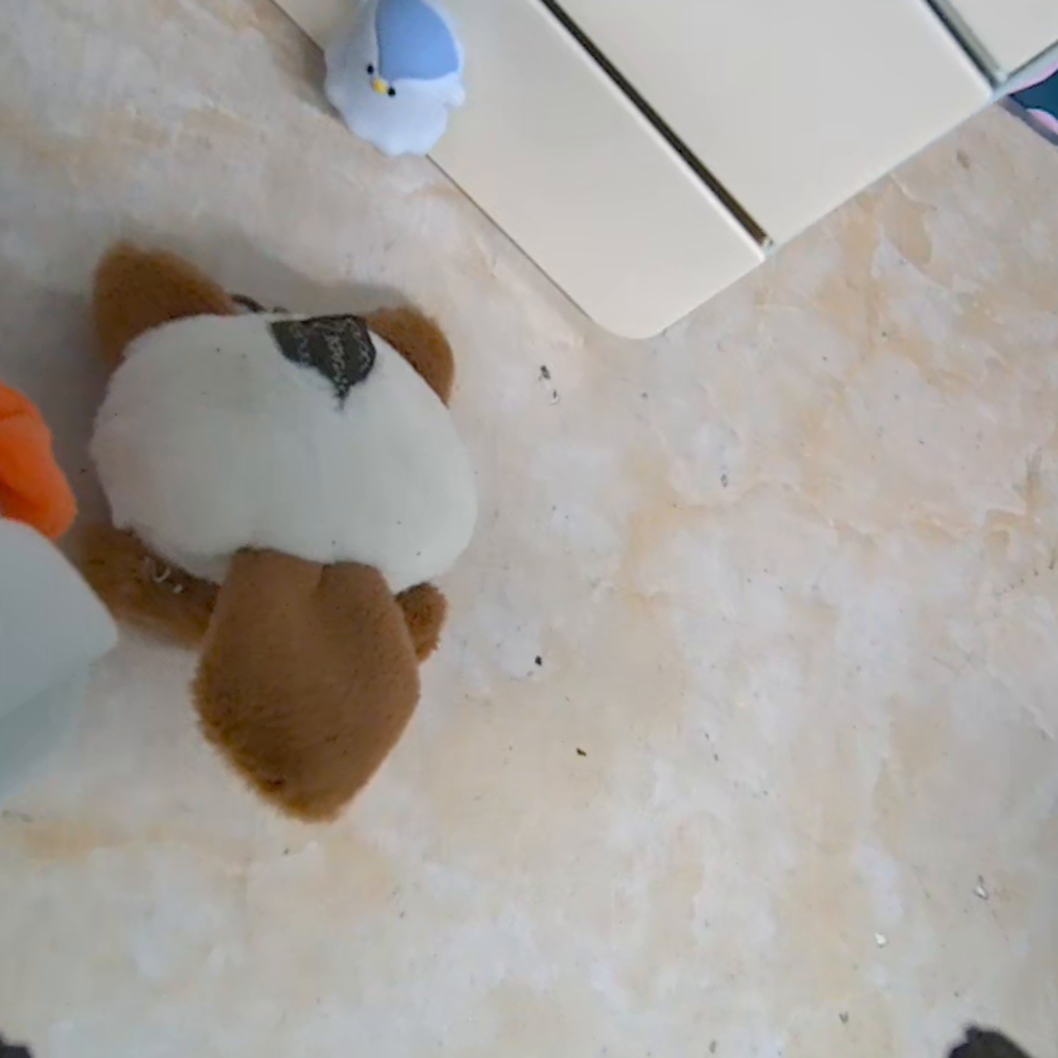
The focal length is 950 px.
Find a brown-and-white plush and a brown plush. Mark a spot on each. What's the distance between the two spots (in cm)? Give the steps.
Brown-and-white plush: at (277, 444), depth ≈ 16.7 cm
Brown plush: at (306, 638), depth ≈ 16.2 cm
Difference in the image plane ≈ 3.2 cm
Depth difference = 16.7 - 16.2 = 0.5 cm
Straight-line distance = sqrt(difference in the image plane^2 + depth difference^2) = sqrt(3.2^2 + 0.5^2) = 3.2 cm
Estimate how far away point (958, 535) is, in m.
0.32
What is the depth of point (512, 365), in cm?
24.3
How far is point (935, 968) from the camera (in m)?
0.27
